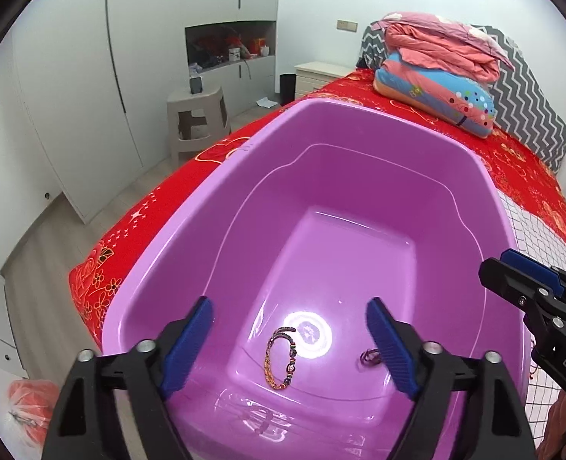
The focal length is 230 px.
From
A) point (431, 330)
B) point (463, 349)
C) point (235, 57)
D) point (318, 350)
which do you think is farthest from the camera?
point (235, 57)

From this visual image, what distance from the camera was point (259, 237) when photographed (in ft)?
0.82

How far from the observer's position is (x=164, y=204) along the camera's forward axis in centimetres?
40.5

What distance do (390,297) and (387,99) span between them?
99.9cm

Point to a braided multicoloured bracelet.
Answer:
(281, 357)

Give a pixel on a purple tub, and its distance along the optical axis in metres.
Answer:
(168, 250), 0.122 metres

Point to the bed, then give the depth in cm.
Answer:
[146, 216], 38.5 cm

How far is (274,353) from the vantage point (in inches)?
9.69

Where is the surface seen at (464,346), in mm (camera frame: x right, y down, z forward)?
(156, 100, 137)

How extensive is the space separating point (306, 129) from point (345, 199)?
0.447ft

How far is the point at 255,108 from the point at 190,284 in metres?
2.15

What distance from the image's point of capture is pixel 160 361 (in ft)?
0.21

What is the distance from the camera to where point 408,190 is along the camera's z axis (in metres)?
0.30

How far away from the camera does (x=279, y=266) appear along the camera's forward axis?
0.32 m

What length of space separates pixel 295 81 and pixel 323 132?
5.803 feet

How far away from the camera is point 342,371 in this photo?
231 mm

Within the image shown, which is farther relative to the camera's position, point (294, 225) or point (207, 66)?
point (207, 66)

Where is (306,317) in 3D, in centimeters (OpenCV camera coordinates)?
(2.9, 10.9, 27.7)

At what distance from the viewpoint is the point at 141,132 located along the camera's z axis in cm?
114.4

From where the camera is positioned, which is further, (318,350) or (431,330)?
(318,350)
